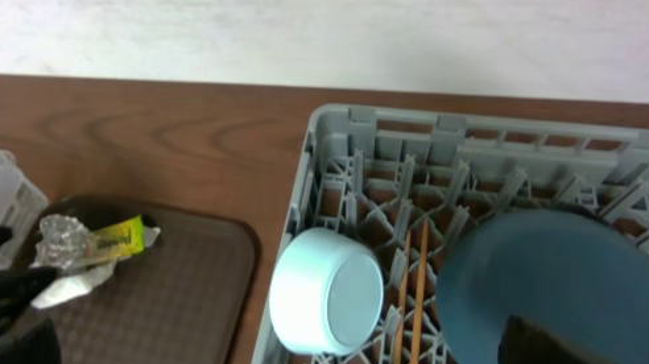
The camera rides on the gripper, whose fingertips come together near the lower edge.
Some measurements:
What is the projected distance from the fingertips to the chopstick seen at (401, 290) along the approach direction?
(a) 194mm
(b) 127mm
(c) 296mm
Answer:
(c)
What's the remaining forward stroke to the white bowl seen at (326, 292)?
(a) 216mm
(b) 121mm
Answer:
(a)
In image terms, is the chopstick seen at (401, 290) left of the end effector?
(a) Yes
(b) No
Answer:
(b)
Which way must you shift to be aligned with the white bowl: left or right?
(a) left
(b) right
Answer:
(b)
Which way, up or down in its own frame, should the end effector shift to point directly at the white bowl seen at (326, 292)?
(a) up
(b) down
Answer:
(b)
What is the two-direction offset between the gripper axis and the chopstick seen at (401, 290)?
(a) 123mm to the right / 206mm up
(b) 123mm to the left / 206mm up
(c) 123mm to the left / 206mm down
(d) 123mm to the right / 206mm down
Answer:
(d)
